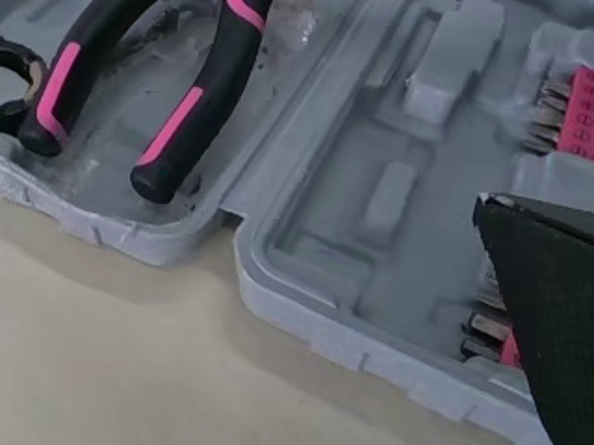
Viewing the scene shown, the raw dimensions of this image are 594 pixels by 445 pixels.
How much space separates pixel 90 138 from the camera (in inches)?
9.02

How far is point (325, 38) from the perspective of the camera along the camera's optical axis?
0.252 m

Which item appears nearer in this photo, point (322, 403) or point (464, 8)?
point (322, 403)

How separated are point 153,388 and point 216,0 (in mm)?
149

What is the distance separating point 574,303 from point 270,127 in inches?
5.73

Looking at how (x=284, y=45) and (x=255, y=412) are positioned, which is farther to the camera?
(x=284, y=45)

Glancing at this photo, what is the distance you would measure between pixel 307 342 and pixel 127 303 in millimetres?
53

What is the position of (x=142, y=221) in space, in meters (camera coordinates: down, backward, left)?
(0.000, -0.212, 0.046)

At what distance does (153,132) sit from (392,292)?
91mm

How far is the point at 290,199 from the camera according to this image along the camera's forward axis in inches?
8.00

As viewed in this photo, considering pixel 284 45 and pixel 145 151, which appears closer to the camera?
pixel 145 151

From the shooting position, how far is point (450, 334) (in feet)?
0.660

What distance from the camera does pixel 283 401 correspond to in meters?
0.200

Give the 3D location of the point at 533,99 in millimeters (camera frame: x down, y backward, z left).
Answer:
(-42, -258, -79)

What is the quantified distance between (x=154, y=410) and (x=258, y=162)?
7.5 centimetres

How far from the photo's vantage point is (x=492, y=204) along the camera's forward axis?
0.105 meters

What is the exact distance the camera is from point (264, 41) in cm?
26.9

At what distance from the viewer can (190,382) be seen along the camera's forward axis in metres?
0.199

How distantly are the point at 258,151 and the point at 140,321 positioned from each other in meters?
0.060

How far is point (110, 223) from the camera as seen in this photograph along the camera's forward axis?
194 mm

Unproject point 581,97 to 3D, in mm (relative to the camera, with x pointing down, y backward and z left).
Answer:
(-41, -250, -92)
